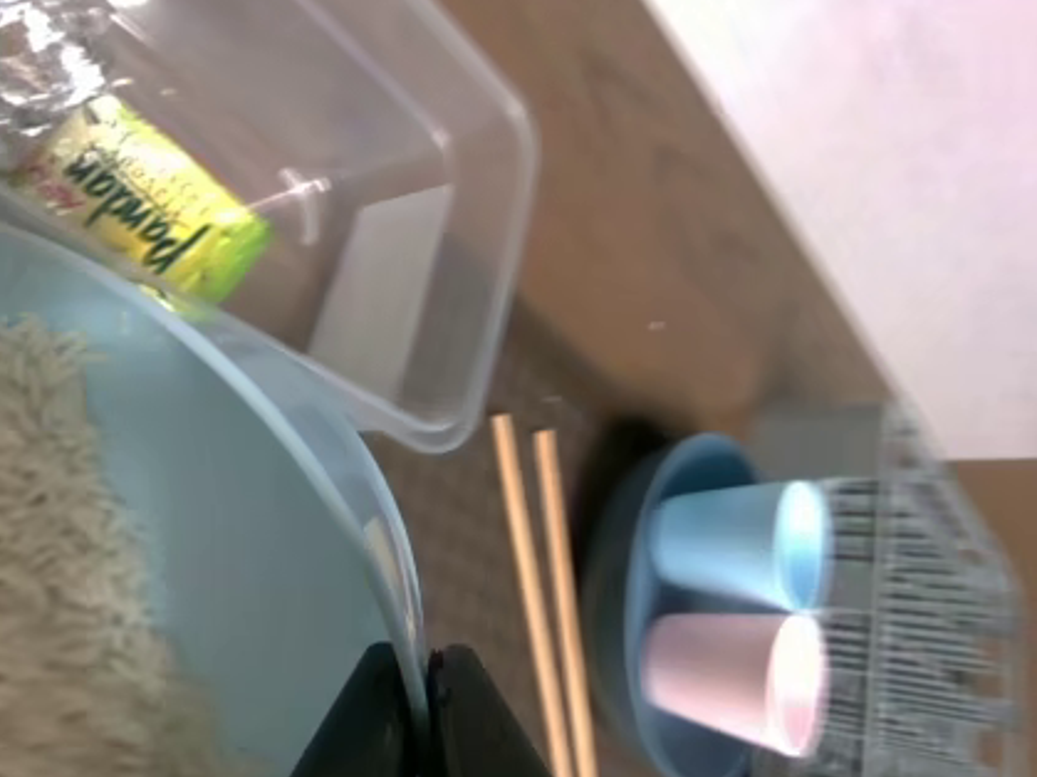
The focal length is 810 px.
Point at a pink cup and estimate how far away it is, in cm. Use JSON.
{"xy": [731, 664], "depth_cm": 44.0}
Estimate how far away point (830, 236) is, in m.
0.73
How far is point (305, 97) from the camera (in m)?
0.30
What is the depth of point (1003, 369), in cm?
85.2
